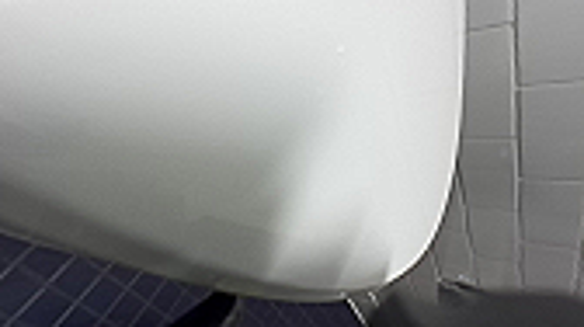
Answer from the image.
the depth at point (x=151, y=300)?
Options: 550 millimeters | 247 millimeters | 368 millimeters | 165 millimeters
550 millimeters
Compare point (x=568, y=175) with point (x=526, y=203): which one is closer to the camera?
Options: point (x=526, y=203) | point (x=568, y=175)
point (x=568, y=175)
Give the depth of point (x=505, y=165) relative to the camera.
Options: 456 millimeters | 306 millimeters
456 millimeters
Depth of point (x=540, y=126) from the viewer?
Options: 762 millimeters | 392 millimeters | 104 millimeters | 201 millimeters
392 millimeters
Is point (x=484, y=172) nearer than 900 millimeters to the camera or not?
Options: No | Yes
Yes
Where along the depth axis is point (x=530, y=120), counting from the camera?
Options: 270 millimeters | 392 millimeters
392 millimeters
